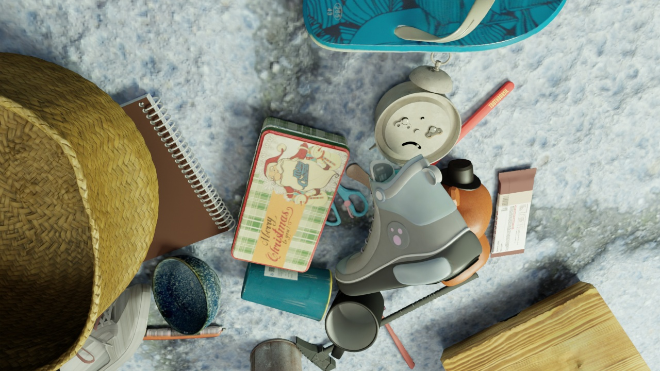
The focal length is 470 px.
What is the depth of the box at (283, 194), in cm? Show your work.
Edge pixels: (309, 127), (272, 266)
Actual span ≈ 19.1 cm
Span in the image = √((309 − 272)² + (266 − 127)²) = 144 px
Distance = focal length × actual span / span in the image = 470 × 19.1 / 144 = 62.3 cm
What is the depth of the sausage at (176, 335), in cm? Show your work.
Edge pixels: (145, 334), (222, 331)
Actual span ≈ 12.3 cm
Span in the image = √((222 − 145)² + (334 − 331)²) = 77 px
Distance = focal length × actual span / span in the image = 470 × 12.3 / 77 = 75.1 cm
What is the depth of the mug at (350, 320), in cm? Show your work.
Edge pixels: (338, 290), (338, 358)
Actual span ≈ 10.3 cm
Span in the image = 358 − 290 = 68 px
Distance = focal length × actual span / span in the image = 470 × 10.3 / 68 = 71.2 cm
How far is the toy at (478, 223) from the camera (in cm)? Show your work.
Edge pixels: (463, 158), (464, 281)
Actual span ≈ 16.9 cm
Span in the image = √((464 − 463)² + (281 − 158)²) = 123 px
Distance = focal length × actual span / span in the image = 470 × 16.9 / 123 = 64.6 cm
